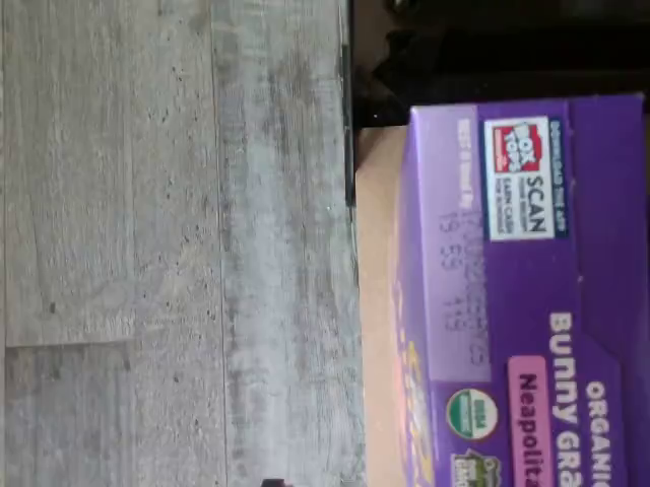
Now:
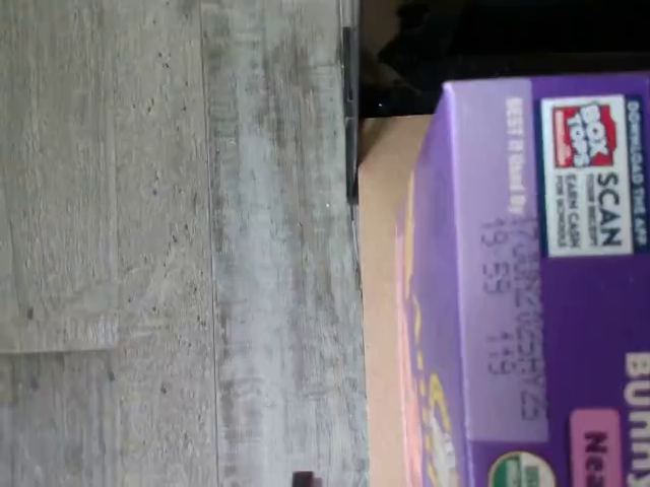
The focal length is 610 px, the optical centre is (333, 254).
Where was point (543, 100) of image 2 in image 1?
[486, 121]
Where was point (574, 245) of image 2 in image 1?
[509, 231]
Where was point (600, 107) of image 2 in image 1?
[529, 126]
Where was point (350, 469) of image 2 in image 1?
[349, 453]
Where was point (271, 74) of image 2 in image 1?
[276, 87]
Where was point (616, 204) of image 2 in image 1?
[542, 200]
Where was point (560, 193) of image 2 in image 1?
[498, 192]
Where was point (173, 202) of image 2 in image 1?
[185, 205]
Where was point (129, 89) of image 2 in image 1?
[145, 101]
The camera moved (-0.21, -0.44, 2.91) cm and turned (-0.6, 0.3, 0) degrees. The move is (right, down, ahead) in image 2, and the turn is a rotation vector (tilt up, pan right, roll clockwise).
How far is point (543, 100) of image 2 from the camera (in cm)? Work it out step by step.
Match in image 1: (486, 121)
Lens distortion: small
With the camera's turn undone = (486, 121) rotated by (0.6, -0.3, 0) degrees = (483, 114)
Disparity in x = 483 - 543 = -60 px
Pixels from centre = 483 - 333 = 150 px
Depth = (focal length * move right - pixels from centre * move ahead) / disparity = (610 * (-0.21) - 150 * 2.91) / (-60) = (-128.1 - 436.5) / (-60) = -564.6 / (-60) = 9.4 cm
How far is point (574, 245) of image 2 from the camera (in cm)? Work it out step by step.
Match in image 1: (509, 231)
Lens distortion: small
With the camera's turn undone = (509, 231) rotated by (0.6, -0.3, 0) degrees = (506, 225)
Disparity in x = 506 - 574 = -68 px
Pixels from centre = 506 - 333 = 173 px
Depth = (focal length * move right - pixels from centre * move ahead) / disparity = (610 * (-0.21) - 173 * 2.91) / (-68) = (-128.1 - 503.43) / (-68) = -631.53 / (-68) = 9.3 cm
